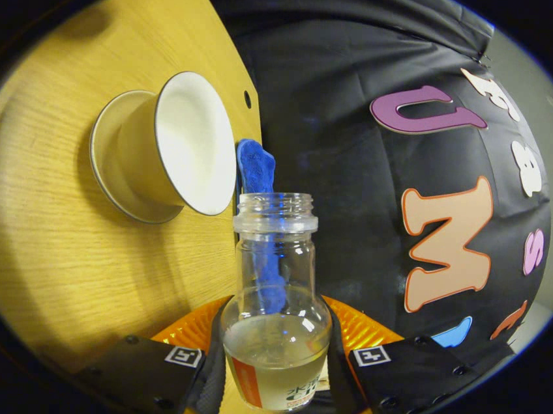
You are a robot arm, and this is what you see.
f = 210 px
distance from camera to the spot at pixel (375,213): 492 millimeters.
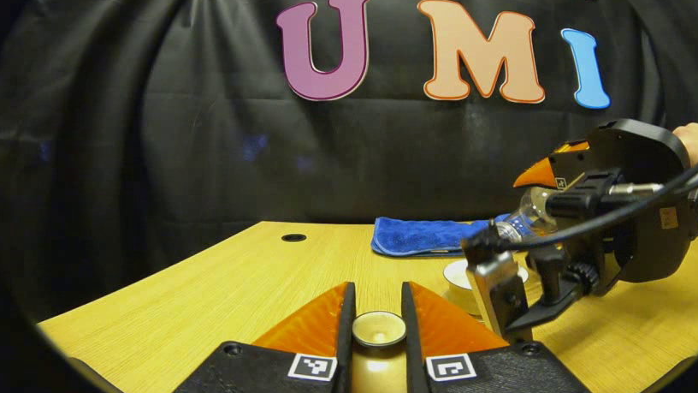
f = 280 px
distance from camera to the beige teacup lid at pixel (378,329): 111 millimeters.
